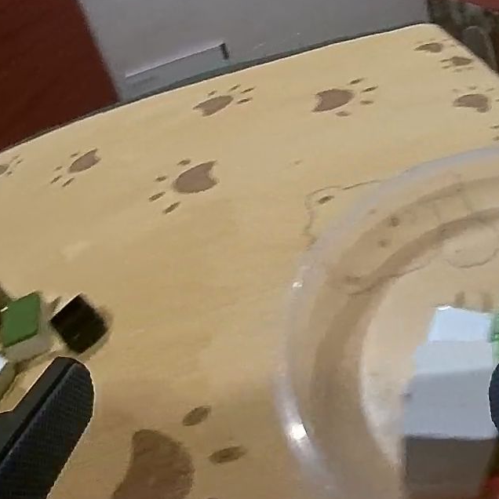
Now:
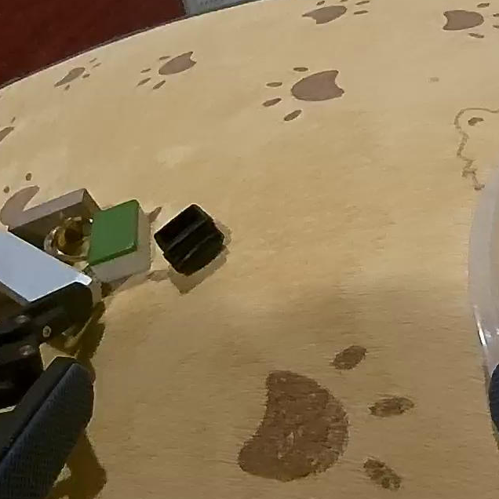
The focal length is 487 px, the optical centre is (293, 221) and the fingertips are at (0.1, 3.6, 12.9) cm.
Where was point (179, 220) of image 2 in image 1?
[68, 308]
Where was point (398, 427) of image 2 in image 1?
[233, 471]
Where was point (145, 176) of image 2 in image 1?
[51, 268]
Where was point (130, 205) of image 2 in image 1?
[33, 295]
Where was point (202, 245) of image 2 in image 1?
[87, 328]
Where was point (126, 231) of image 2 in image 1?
[30, 318]
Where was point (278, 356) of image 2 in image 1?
[142, 417]
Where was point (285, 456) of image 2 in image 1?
[145, 497]
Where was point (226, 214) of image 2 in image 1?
[111, 300]
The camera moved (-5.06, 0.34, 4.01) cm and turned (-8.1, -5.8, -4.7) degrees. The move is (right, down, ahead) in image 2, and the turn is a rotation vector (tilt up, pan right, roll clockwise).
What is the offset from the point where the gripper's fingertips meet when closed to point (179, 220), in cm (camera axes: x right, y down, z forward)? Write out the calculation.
Match in image 1: (68, 308)
Lens distortion: too large to triangulate
Estimated depth ≈ 23.4 cm
Right of the camera = (x - centre x) · depth / focal length = (179 - 293) · 23.4 / 487 = -5.5 cm
Down from the camera = (y - centre y) · depth / focal length = (220 - 221) · 23.4 / 487 = 0.0 cm
From the fingertips = (right, down, depth) - fingertips = (-5.5, 0.0, 23.4) - (0.1, 3.6, 12.9) = (-5.6, -3.6, 10.5) cm
Would closing now pinch that exact spot? no
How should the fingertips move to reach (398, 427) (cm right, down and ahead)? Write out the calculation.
Match in image 1: (233, 471)
Lens distortion: too large to triangulate
Estimated depth ≈ 15.7 cm
Right of the camera ≈ 3.7 cm
Down from the camera ≈ 7.2 cm
From the fingertips = (right, down, depth) - fingertips = (3.7, 7.2, 15.7) - (0.1, 3.6, 12.9) = (3.6, 3.6, 2.8) cm
Would closing now pinch that exact spot? no
